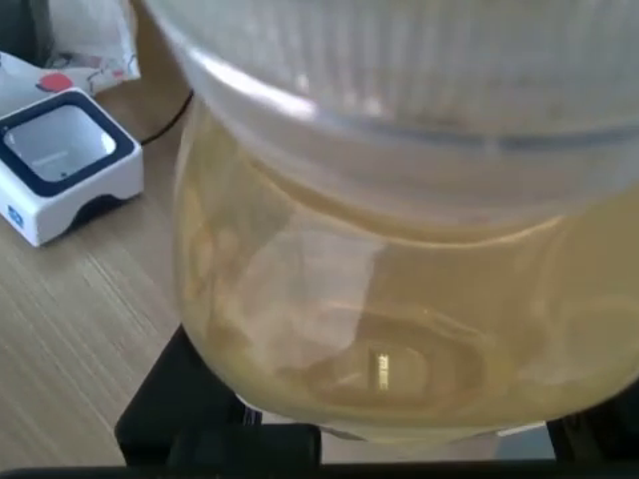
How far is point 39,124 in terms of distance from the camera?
0.382 m

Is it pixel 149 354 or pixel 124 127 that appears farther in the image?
pixel 124 127

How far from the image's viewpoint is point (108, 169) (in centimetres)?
38.0

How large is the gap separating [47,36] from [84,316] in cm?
30.1

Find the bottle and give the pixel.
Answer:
(431, 266)

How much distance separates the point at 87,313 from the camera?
377 mm

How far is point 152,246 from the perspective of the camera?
0.429 meters

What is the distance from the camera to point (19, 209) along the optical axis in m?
0.360

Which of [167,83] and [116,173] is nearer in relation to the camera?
[116,173]

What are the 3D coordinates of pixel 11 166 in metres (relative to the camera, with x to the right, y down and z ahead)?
(-0.244, -0.058, 0.359)

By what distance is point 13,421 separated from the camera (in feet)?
1.062

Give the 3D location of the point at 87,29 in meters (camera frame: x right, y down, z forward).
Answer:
(-0.252, -0.229, 0.486)

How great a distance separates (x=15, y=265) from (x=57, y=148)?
4.09 inches

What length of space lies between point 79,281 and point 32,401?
0.100 m

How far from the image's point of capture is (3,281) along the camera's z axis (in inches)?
14.46

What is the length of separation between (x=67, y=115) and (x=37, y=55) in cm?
12.5

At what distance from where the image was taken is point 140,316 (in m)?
0.391

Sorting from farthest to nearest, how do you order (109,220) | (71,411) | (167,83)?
(167,83) > (109,220) > (71,411)
